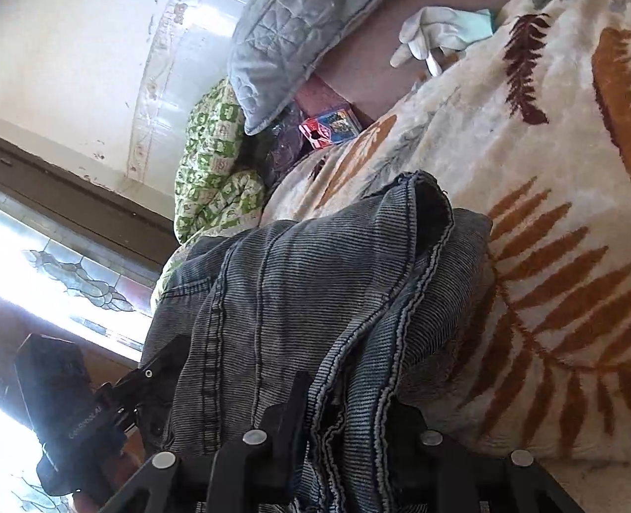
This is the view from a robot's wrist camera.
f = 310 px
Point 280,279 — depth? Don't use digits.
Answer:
Fourteen centimetres.
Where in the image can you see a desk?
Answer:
No desk visible.
